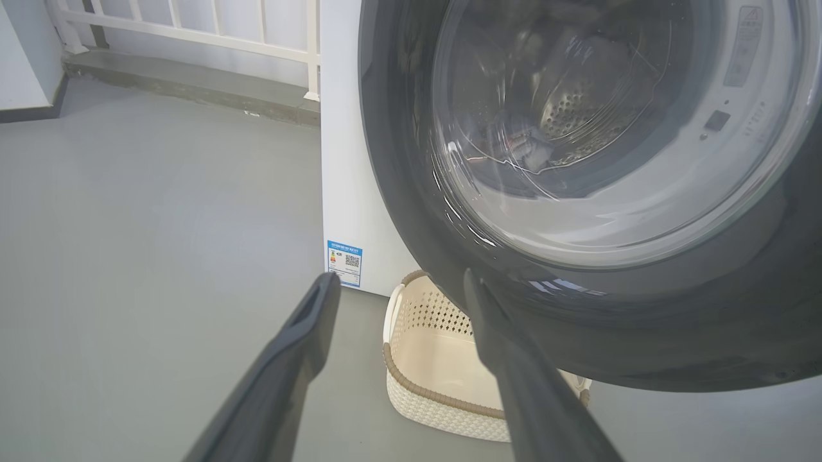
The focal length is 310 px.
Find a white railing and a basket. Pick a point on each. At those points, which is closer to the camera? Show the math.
White railing: pixel (192, 31), depth ~ 107.1 cm
Basket: pixel (437, 360), depth ~ 54.6 cm
Comparison: 54.6 < 107.1
Closer to the camera: basket
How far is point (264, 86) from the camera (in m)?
1.182
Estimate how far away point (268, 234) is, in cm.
72.1
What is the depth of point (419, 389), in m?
0.365
